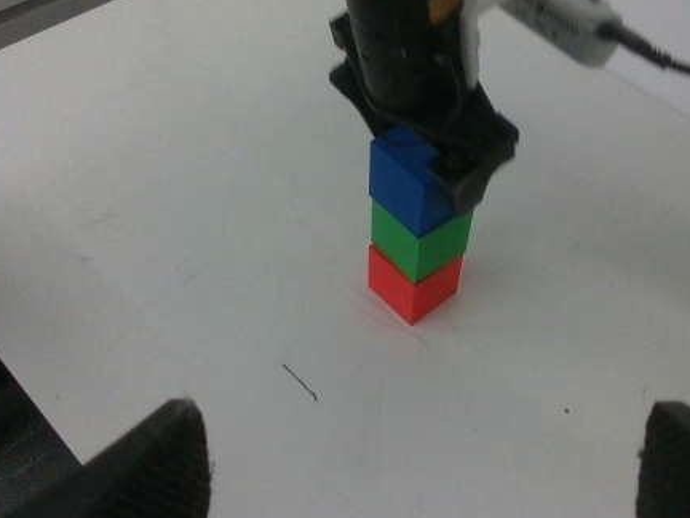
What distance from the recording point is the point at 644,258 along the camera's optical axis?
0.584 m

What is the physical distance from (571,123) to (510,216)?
0.446ft

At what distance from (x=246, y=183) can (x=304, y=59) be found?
0.559ft

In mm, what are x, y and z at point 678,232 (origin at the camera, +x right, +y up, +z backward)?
(283, 22, -600)

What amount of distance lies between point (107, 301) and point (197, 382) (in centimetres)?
10.2

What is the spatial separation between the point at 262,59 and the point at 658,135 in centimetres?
39.1

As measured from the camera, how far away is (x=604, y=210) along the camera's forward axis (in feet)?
2.015

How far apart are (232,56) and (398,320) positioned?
0.345 m

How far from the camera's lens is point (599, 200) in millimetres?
620

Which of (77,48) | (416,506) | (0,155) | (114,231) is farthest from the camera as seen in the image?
(77,48)

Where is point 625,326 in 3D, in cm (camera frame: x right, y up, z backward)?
(21.5, -5.2, -54.6)

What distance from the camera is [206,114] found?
2.233 feet

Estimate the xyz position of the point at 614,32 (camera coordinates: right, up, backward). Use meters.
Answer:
(0.131, 0.110, -0.344)

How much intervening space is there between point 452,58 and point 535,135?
1.172ft

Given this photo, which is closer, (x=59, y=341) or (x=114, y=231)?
(x=59, y=341)

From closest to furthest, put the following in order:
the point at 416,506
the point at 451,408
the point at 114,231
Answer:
1. the point at 416,506
2. the point at 451,408
3. the point at 114,231

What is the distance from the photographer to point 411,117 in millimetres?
366

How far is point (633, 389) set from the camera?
51.4cm

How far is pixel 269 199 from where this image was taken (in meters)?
0.619

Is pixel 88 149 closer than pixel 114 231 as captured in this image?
No

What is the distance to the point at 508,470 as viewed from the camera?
47.8 cm

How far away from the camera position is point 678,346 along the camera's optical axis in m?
0.536
